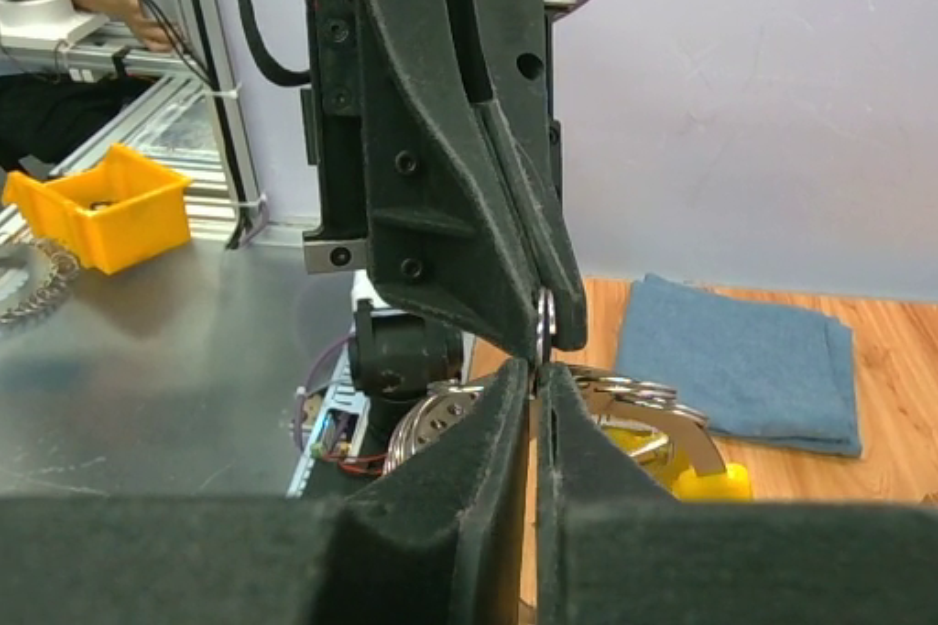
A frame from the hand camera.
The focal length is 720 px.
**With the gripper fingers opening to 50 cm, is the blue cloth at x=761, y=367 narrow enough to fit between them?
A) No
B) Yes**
B) Yes

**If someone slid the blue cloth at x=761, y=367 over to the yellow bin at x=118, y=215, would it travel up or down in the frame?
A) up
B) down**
A) up

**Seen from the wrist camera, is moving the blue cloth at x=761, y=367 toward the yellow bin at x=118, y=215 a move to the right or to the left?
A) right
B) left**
B) left

